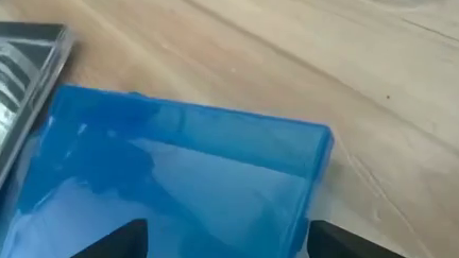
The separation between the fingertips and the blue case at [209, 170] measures 4 centimetres.
